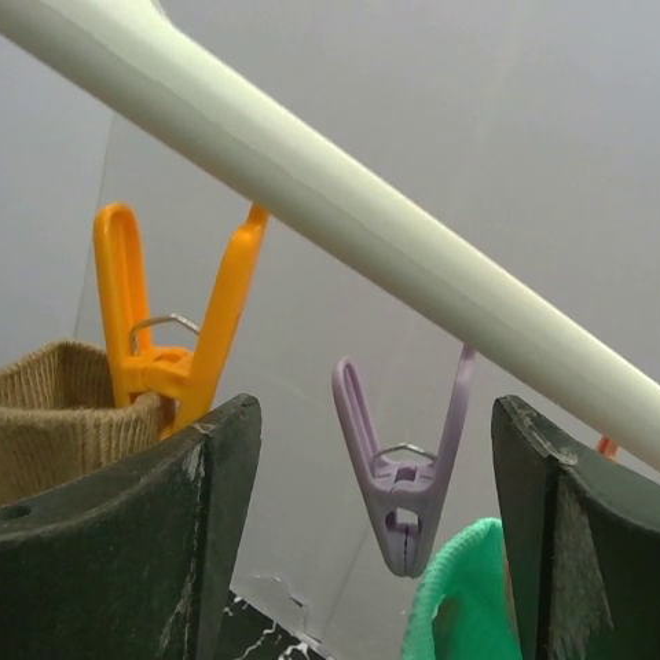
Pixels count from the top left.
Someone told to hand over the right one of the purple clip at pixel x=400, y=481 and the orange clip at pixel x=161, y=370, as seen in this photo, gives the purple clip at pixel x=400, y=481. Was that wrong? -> No.
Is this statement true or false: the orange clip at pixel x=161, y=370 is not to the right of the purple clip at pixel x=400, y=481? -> True.
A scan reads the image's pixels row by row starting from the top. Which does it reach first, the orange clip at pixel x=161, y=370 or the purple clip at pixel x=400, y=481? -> The orange clip.
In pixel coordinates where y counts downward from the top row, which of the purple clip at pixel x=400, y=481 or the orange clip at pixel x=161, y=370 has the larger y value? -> The purple clip.
